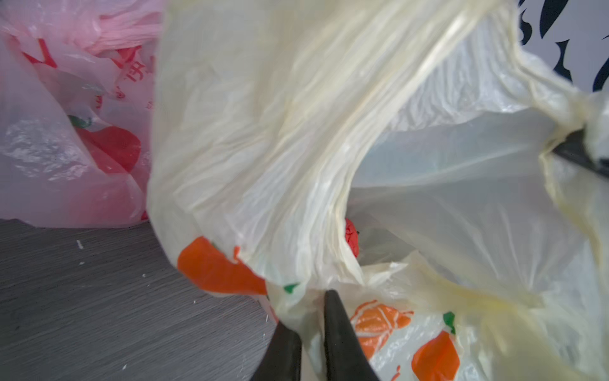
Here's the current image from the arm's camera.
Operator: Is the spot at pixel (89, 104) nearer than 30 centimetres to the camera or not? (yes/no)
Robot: yes
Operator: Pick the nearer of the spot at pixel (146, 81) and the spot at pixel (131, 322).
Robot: the spot at pixel (146, 81)
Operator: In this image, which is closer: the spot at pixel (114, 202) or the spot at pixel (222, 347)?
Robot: the spot at pixel (114, 202)
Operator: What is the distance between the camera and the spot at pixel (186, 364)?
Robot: roughly 21.0 centimetres
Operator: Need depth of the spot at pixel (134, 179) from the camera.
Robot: roughly 18.9 centimetres
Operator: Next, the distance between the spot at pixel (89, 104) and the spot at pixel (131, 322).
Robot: roughly 18.8 centimetres
